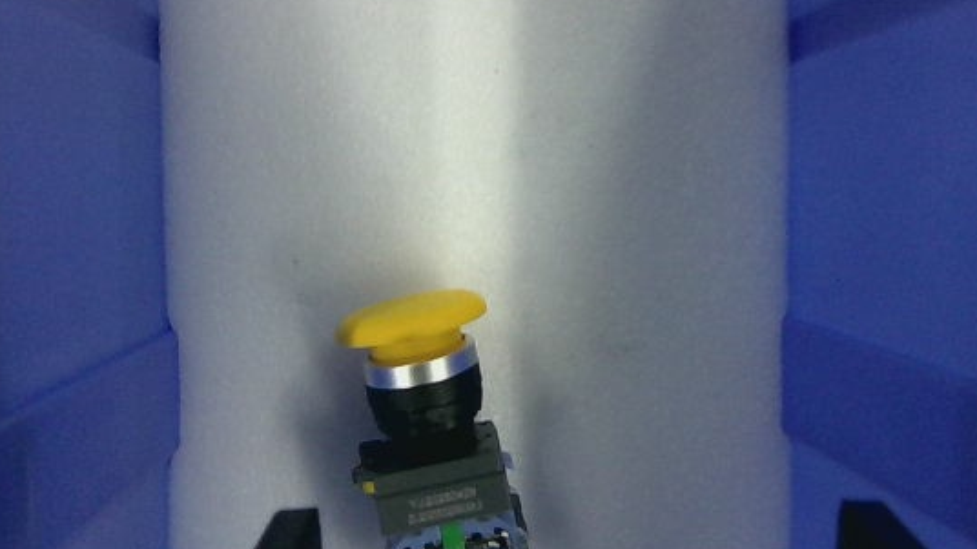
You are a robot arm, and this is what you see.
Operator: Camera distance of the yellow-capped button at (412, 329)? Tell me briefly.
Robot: 213 millimetres or so.
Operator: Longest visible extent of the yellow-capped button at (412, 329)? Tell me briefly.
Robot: Estimated 38 millimetres.
